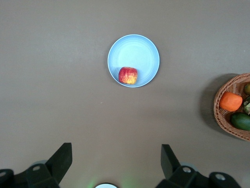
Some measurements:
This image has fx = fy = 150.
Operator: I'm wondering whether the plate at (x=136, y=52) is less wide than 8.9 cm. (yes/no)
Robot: no
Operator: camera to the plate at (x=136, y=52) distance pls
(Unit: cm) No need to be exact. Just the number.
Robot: 59
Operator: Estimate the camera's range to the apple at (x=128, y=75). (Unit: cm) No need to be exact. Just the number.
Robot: 55
